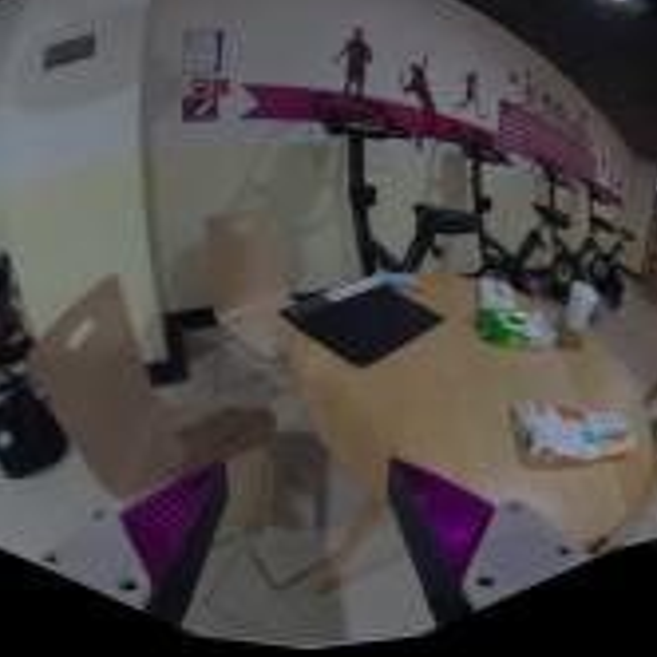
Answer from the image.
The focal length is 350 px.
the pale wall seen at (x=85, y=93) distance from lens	0.85 m
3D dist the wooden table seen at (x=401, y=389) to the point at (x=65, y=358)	0.69 m
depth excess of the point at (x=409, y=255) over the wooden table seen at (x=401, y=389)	0.99 m
